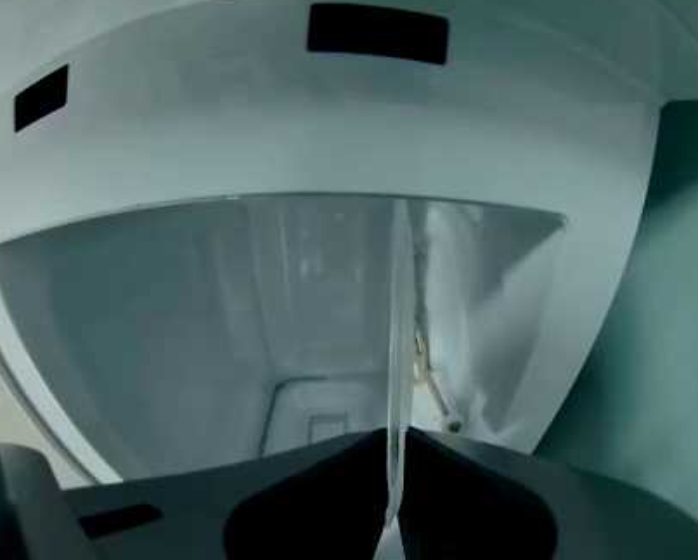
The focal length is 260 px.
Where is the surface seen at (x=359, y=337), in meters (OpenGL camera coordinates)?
(0.014, -0.083, -0.374)

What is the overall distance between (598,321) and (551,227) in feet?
0.126

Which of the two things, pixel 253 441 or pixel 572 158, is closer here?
pixel 572 158

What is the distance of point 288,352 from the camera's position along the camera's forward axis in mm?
382

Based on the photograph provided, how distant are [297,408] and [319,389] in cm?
4.4

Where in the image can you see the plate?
(402, 319)

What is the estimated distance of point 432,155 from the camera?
0.148 ft

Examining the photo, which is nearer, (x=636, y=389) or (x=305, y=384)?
(x=636, y=389)

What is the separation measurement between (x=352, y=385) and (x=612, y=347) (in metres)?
0.353

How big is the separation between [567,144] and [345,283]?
1.002 feet

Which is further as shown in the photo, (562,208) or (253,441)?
(253,441)

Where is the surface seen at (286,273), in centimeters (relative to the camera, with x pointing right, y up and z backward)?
(-7.8, 0.9, -32.9)

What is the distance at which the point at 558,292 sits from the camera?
2.20 inches

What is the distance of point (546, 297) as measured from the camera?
0.058 metres

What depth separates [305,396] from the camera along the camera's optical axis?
366 mm

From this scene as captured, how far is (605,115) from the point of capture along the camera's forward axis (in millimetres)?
37

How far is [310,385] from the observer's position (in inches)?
14.91

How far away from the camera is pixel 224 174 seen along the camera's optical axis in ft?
0.158
